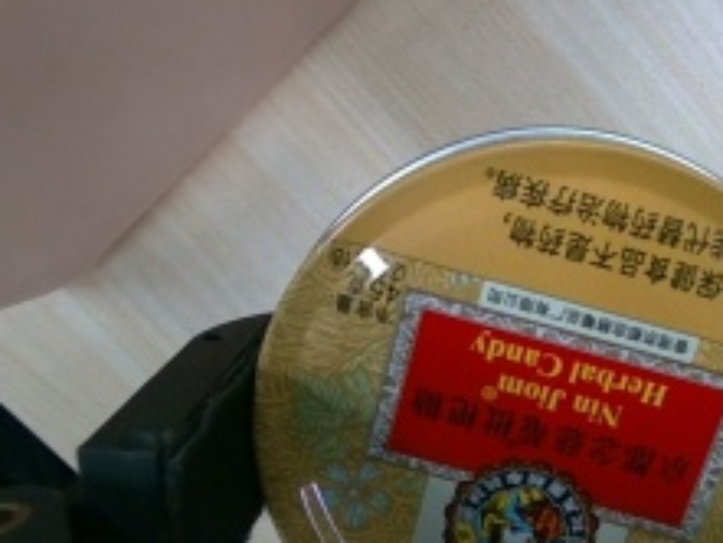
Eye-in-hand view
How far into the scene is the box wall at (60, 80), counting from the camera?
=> 0.110 m
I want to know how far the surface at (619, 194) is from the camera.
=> 0.064 m
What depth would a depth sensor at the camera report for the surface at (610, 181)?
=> 0.064 m
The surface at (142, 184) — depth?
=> 0.182 m
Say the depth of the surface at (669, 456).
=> 0.066 m
